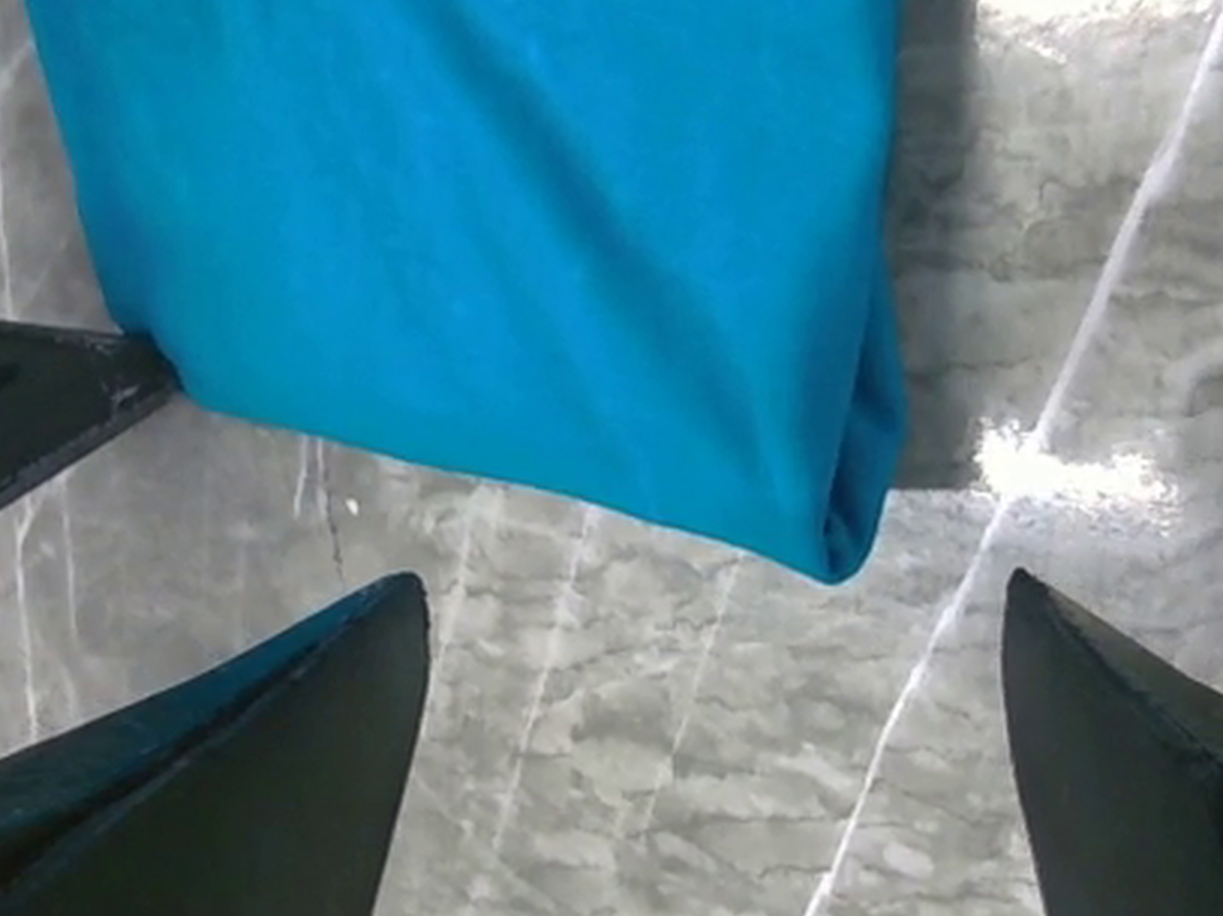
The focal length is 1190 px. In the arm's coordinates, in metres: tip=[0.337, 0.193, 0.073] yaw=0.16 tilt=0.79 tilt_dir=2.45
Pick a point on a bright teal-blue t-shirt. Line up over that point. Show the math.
Bright teal-blue t-shirt: pixel (470, 61)
Going straight down, the gripper lands at: (882, 501)
Error right in the picture ≈ -0.078 m
Error up in the picture ≈ 0.066 m
Picture right, in the arm's axes = (cos(yaw), sin(yaw)) = (cos(0.16), sin(0.16)) = (0.987, 0.159)
Picture up, in the arm's axes = (-sin(yaw), cos(yaw)) = (-0.159, 0.987)
Move = error right × picture right + error up × picture up = -0.078 × (0.987, 0.159) + 0.066 × (-0.159, 0.987) = (-0.087, 0.053) m
Target = tip + move = (0.337, 0.193) + (-0.087, 0.053) = (0.250, 0.246) m
Length of the move = √((-0.087)² + 0.053²) = 0.102 m
Already lined up (within 0.02 m)? 0.102 ≥ 0.02, so no
